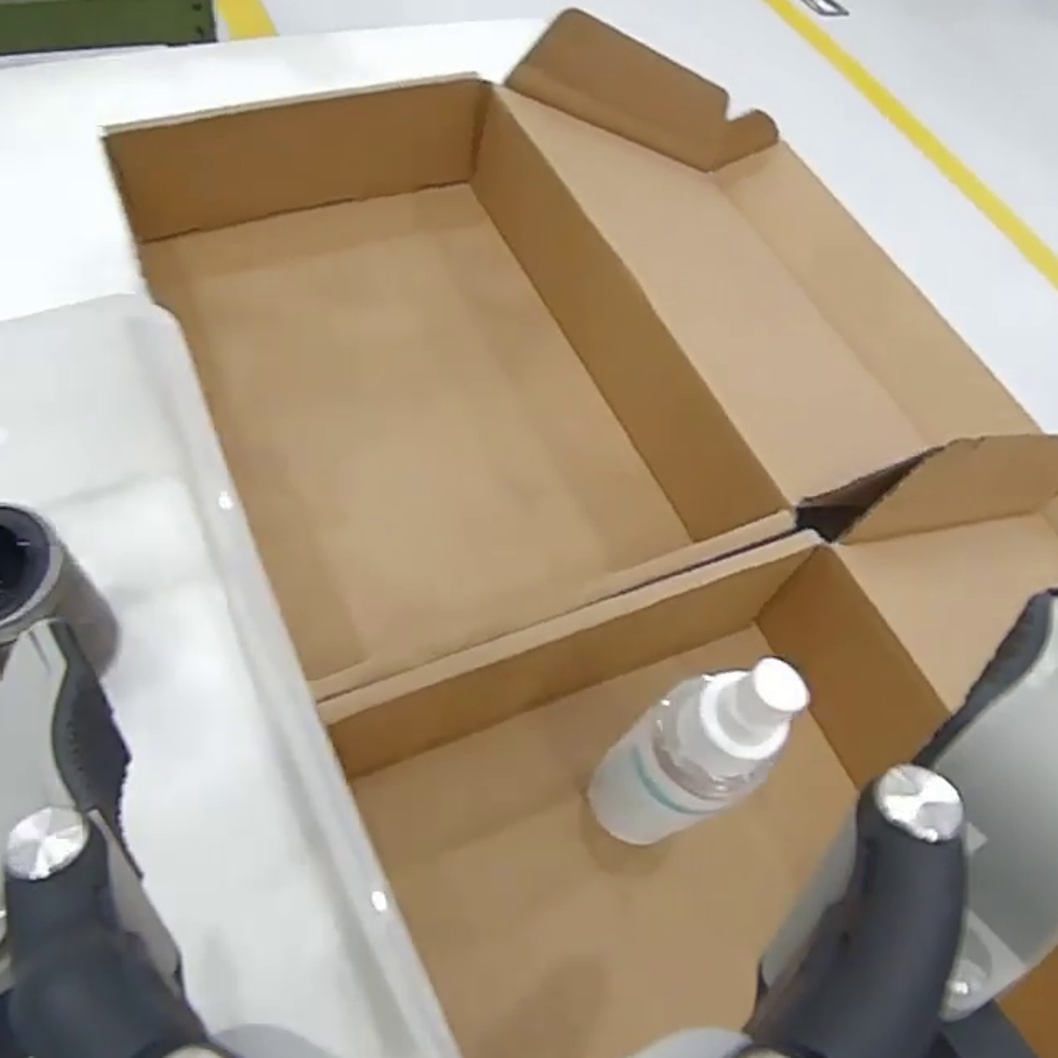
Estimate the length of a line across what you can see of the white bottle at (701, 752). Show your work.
Physical span ≈ 3.8 cm
Edges: (656, 704), (744, 798)
Span in the image = sqrt((744 - 656)^2 + (798 - 704)^2) = 129 px
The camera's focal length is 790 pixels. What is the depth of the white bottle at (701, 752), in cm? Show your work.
Distance = focal length * physical span / span in the image = 790 * 3.8 / 129 = 23.3 cm
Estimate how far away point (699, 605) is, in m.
0.31
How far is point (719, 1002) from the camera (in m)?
0.29
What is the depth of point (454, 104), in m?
0.44
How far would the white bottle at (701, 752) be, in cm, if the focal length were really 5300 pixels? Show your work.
Distance = focal length * physical span / span in the image = 5300 * 3.8 / 129 = 156.1 cm
